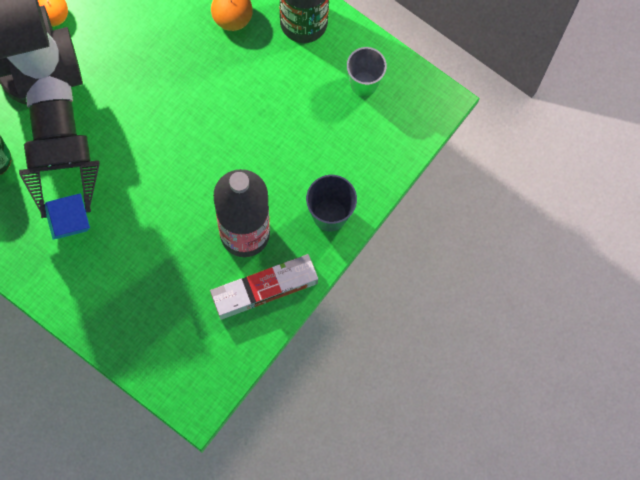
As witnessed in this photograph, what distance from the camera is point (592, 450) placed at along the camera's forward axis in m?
3.23

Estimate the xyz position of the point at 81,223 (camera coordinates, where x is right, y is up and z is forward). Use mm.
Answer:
(-399, 28, 2448)

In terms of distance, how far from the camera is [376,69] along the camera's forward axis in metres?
2.61

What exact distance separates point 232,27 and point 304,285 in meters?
0.49

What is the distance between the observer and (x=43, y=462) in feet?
10.48

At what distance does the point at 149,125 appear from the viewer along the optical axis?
261.2cm

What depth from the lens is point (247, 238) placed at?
2.43m

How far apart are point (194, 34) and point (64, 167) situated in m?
0.37

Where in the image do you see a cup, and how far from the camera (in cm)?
(365,70), 263.7 cm

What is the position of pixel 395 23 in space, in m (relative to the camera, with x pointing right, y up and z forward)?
(0.179, 0.514, 3.474)

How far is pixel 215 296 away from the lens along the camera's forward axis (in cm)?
249.7

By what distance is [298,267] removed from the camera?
2513mm

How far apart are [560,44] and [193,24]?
3.732ft

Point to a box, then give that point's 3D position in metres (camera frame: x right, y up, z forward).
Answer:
(264, 286), at (-0.095, -0.080, 2.504)

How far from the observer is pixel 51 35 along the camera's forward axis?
8.069ft

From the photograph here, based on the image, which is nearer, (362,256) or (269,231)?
(269,231)

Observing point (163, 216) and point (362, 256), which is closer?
point (163, 216)

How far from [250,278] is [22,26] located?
0.58 meters

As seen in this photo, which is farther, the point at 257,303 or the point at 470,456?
the point at 470,456
